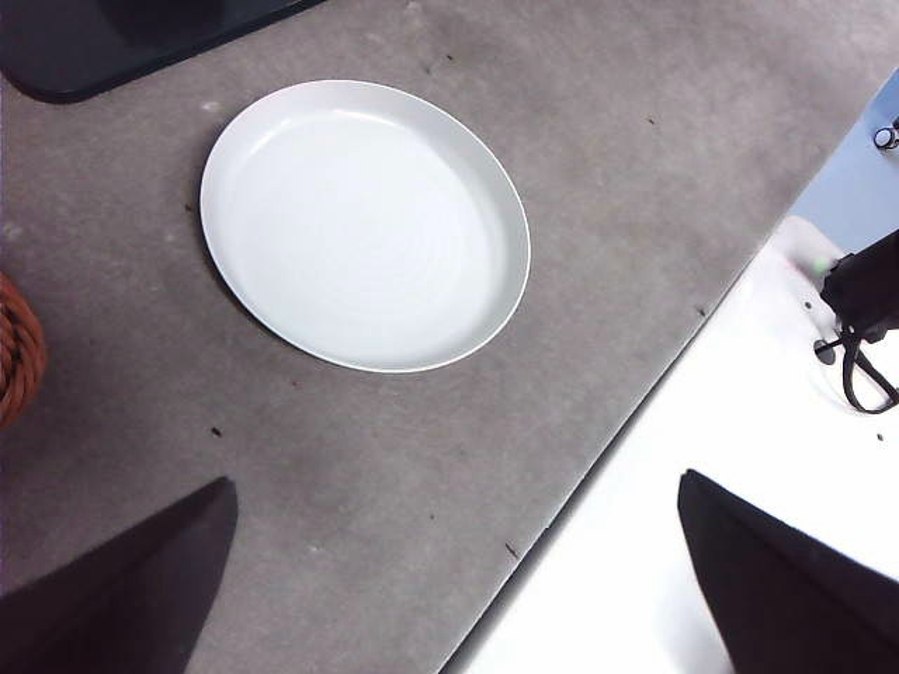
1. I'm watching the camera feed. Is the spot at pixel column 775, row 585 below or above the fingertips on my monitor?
below
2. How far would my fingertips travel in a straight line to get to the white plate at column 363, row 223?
27.0 centimeters
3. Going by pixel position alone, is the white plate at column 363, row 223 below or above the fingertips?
above
